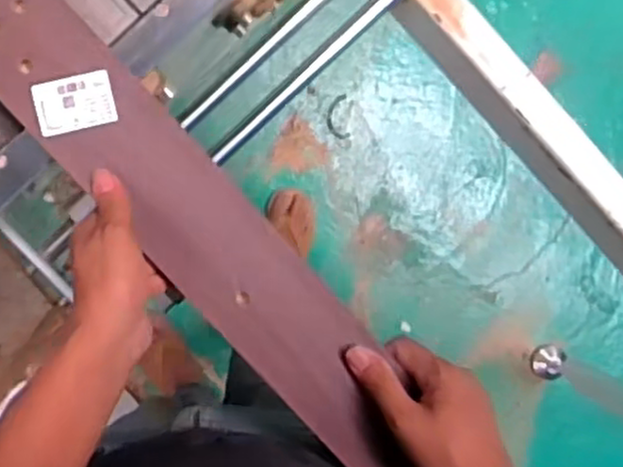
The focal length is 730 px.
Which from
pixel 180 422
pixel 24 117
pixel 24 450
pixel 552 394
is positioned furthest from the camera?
pixel 552 394

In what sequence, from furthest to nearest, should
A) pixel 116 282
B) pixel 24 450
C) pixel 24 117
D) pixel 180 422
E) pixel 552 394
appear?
pixel 552 394, pixel 180 422, pixel 24 117, pixel 116 282, pixel 24 450

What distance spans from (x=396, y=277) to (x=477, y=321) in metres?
0.197

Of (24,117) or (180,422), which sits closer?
(24,117)

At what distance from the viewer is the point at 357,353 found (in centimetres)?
60.1

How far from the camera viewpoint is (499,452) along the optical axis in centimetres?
57.6

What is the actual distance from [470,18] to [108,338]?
49.8 centimetres

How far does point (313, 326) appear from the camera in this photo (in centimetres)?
60.6

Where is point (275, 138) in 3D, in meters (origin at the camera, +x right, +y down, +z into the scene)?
(-0.079, -0.195, 1.516)

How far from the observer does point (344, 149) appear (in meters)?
1.553

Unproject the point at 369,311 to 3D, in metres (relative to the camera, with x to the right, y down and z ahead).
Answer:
(0.117, 0.166, 1.577)

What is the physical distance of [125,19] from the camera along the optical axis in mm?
577

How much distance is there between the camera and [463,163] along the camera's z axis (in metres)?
1.599

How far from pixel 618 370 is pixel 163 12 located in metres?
1.364

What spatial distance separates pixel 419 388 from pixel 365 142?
101.1cm

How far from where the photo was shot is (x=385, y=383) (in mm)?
585

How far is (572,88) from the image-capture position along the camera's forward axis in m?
1.612

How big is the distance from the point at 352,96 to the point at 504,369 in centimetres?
66.0

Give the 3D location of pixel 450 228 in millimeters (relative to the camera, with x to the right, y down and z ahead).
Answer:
(286, -10, 1599)

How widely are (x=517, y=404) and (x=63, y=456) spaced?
130.4 cm

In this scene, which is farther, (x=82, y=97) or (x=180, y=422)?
(x=180, y=422)

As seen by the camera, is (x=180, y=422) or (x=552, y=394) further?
(x=552, y=394)

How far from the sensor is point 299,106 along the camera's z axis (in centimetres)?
152.6
